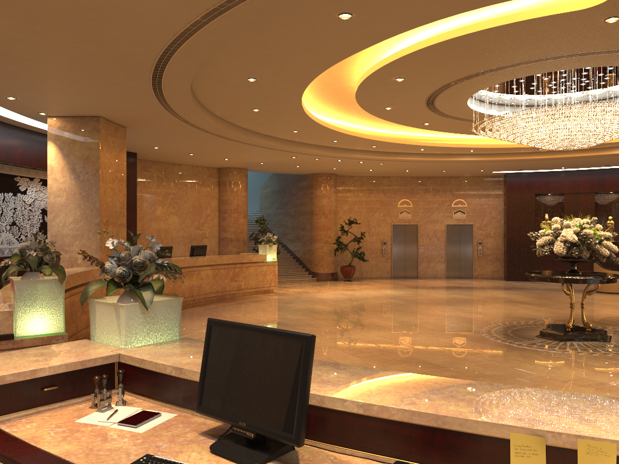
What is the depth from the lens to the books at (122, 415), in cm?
251.8
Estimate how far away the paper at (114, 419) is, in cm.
254.8
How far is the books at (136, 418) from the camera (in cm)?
247.2
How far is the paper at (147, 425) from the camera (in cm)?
246.9
